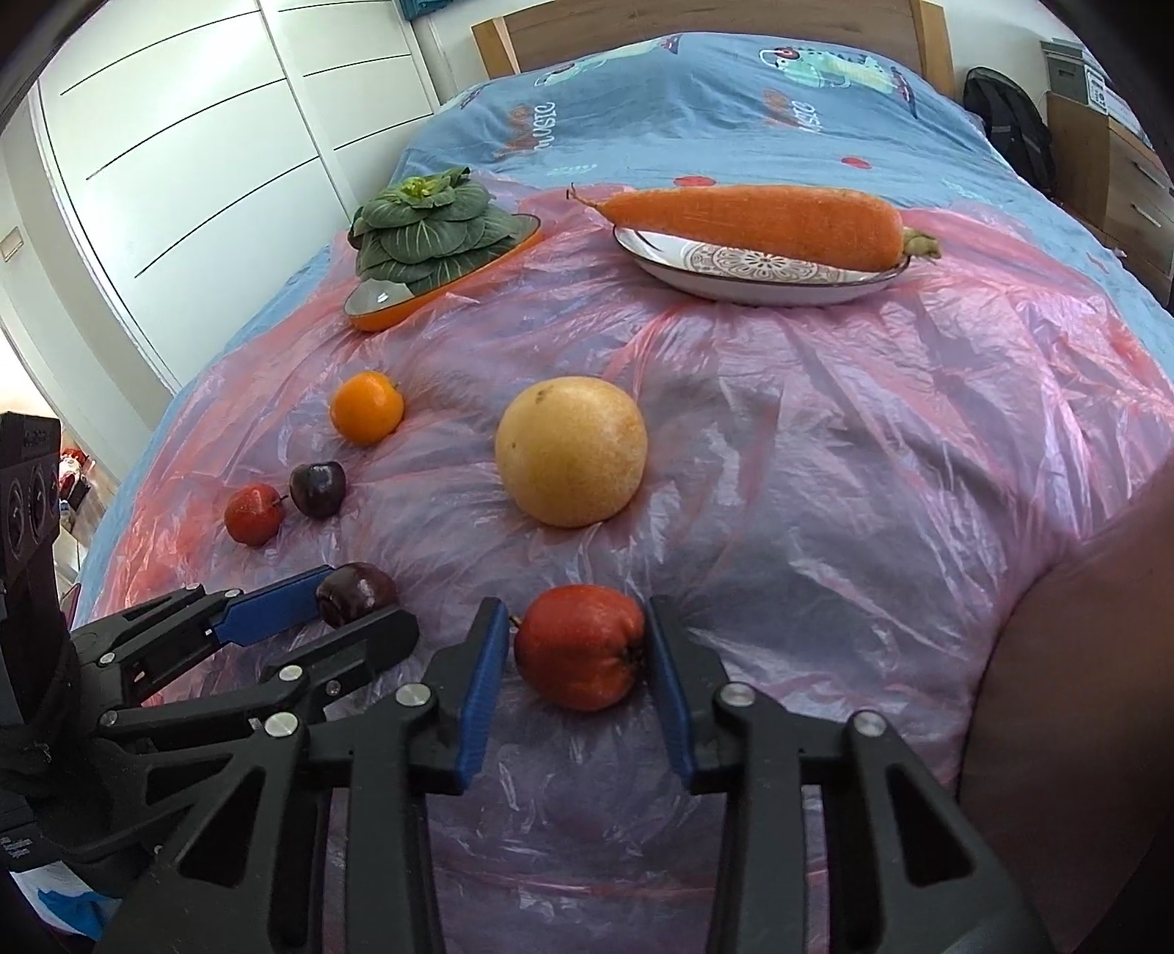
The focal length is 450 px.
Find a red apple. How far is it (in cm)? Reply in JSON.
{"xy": [578, 645], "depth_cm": 10.0}
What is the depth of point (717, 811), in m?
0.082
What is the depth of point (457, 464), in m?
0.180
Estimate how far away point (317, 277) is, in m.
0.504
